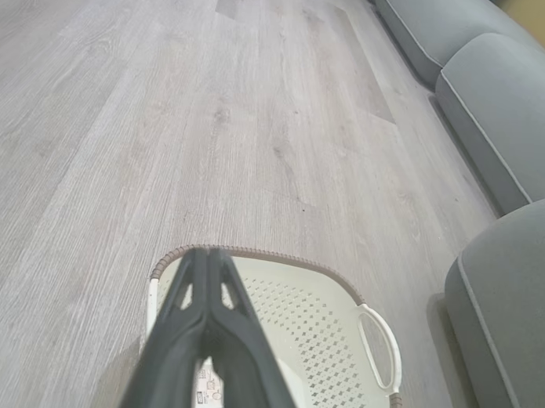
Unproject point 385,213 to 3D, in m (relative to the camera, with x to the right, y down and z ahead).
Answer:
(0.285, 0.024, 1.037)

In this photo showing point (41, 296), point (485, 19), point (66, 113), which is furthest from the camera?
point (485, 19)

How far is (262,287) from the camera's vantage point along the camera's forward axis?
0.54 meters

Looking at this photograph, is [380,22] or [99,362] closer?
[99,362]

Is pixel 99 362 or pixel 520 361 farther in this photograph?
pixel 520 361

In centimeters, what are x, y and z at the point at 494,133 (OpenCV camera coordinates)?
(75.8, -24.4, 143.2)

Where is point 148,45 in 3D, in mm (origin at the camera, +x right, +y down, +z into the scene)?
(-363, -465, 1087)

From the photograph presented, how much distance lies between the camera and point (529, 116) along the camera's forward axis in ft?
4.35

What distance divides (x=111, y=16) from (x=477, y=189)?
132.1 cm

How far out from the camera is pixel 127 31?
1.09 meters

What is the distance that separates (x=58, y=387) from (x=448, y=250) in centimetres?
95.0

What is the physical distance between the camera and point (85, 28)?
1.00 meters

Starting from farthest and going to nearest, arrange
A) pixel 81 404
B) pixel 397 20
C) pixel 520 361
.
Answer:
pixel 397 20 → pixel 520 361 → pixel 81 404

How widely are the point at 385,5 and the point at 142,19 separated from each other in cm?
197.9

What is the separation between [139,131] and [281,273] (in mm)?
481

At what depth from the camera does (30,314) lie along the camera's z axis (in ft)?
1.53

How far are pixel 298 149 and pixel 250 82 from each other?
308 millimetres

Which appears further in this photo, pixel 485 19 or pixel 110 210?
pixel 485 19

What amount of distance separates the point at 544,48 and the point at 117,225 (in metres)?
2.39

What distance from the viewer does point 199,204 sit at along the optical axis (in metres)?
0.75

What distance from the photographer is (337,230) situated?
892 millimetres

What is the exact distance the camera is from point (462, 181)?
1403mm

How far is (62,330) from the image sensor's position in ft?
1.55
